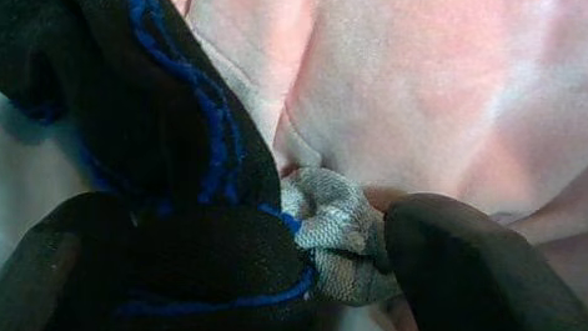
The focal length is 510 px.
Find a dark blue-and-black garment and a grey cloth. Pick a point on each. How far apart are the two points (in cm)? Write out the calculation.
Dark blue-and-black garment: pixel (140, 330), depth ≈ 9.2 cm
Grey cloth: pixel (340, 230), depth ≈ 10.2 cm
Offset in the image plane ≈ 4.2 cm
Depth offset = 10.2 - 9.2 = 1.0 cm
Total distance = √(offset in the image plane² + depth offset²) = √(4.2² + 1.0²) = 4.3 cm
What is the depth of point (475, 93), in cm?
9.8
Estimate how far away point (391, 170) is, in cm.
10.7
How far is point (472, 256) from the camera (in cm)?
7.2
